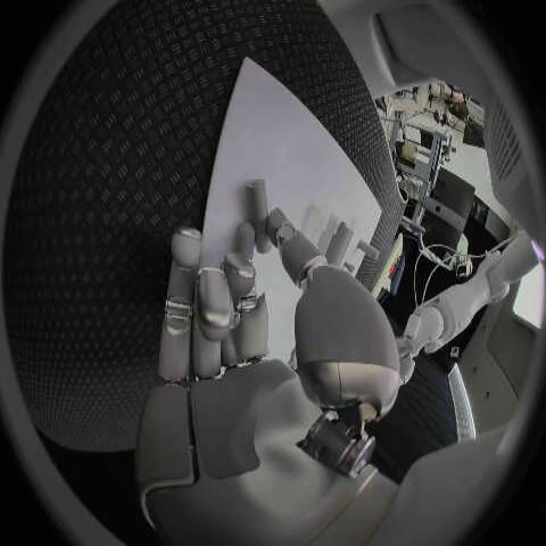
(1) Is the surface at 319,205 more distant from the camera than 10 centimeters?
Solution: Yes.
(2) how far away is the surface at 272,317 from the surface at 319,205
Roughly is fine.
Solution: Somewhere around 13 centimeters.
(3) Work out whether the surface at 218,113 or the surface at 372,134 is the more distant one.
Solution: That's the surface at 372,134.
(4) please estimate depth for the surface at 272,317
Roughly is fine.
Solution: It's about 21 centimeters away.
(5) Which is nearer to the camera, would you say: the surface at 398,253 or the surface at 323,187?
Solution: The surface at 323,187 is nearer.
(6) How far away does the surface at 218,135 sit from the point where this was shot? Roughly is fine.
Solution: Depth: 9 centimeters.
